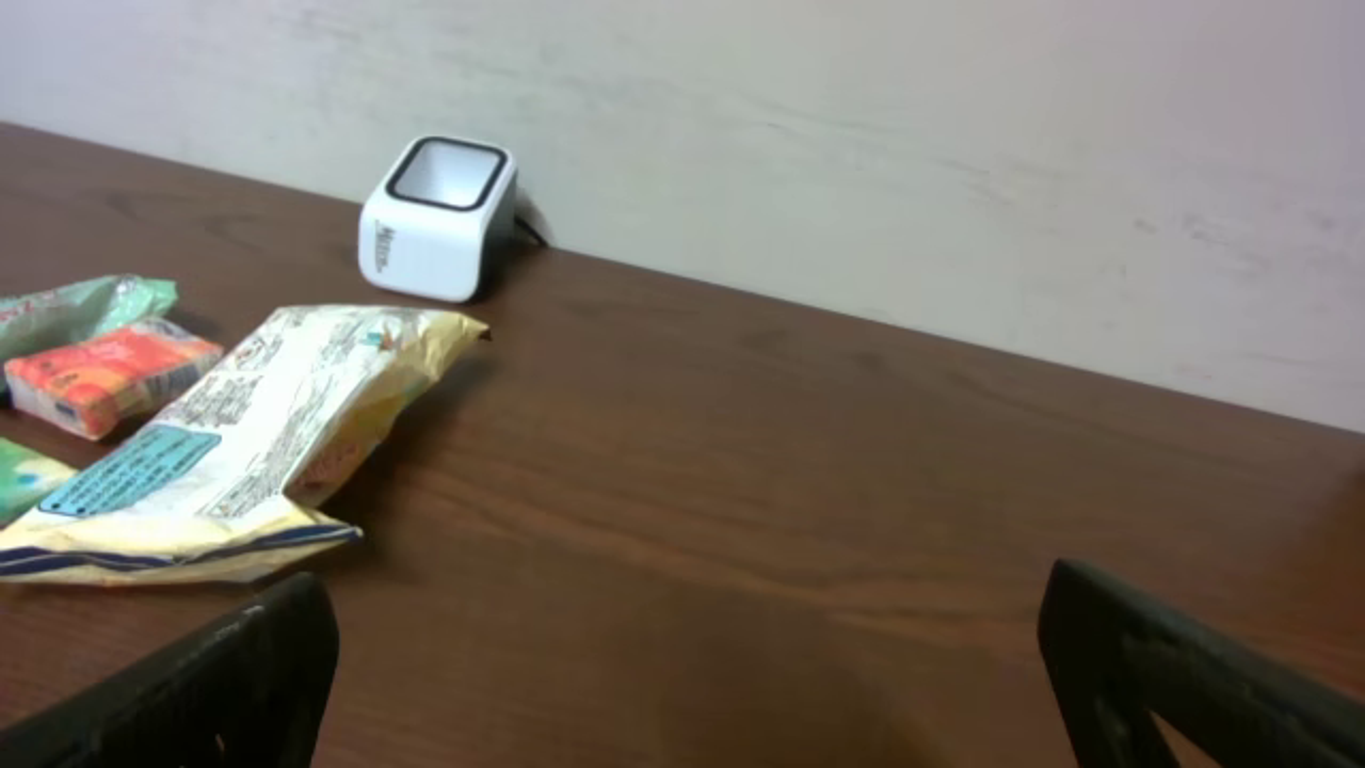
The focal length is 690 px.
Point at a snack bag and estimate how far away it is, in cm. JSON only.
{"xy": [186, 510], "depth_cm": 24.5}
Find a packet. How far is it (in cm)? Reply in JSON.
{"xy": [54, 318], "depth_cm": 34.7}
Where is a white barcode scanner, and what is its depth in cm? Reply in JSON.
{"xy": [438, 214], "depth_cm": 48.4}
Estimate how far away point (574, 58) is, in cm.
54.8
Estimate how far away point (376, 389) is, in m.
0.305
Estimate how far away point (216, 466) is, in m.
0.274
